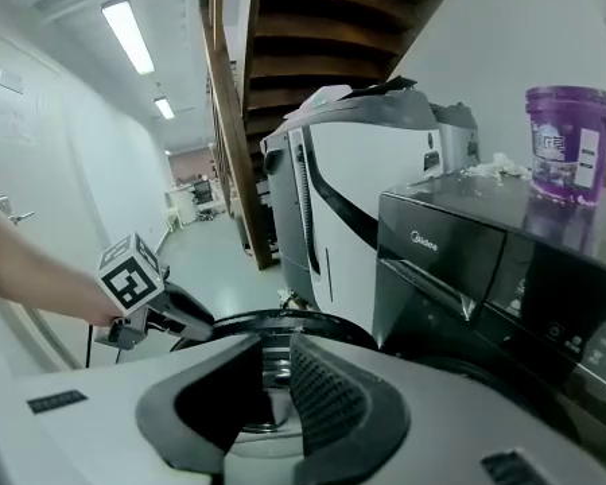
From the look of it, the surface at (123, 282) is 187 mm from the camera.
Of the surface at (389, 93) and the surface at (253, 72), the shallower in depth is the surface at (389, 93).
Along the camera's viewing axis, the surface at (197, 128) is 3493 mm out.
Looking at the surface at (299, 127) and the surface at (236, 213), the camera sits closer to the surface at (299, 127).
The distance between the lens and the surface at (373, 283) is 646 mm.
